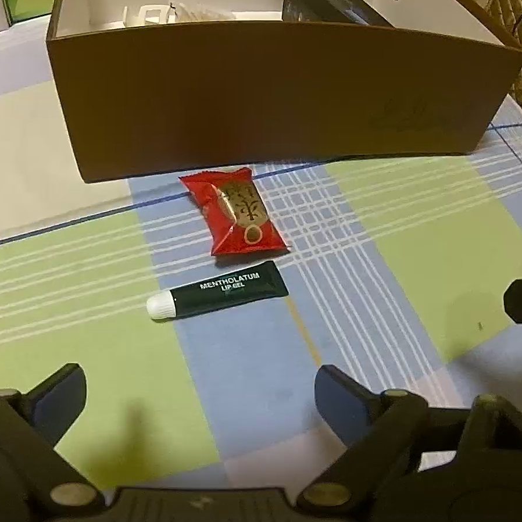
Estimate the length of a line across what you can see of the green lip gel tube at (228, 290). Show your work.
Actual span ≈ 8.6 cm
Edge pixels: (147, 311), (282, 277)
Span in the image = sqrt((282 - 147)^2 + (311 - 277)^2) = 139 px
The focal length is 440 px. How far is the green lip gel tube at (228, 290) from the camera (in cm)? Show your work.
Depth = focal length * actual span / span in the image = 440 * 8.6 / 139 = 27.2 cm
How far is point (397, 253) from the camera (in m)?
0.285
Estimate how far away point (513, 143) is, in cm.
36.0
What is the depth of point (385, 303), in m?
0.264
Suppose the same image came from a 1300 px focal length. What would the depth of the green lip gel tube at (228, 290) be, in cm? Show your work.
Depth = focal length * actual span / span in the image = 1300 * 8.6 / 139 = 80.4 cm
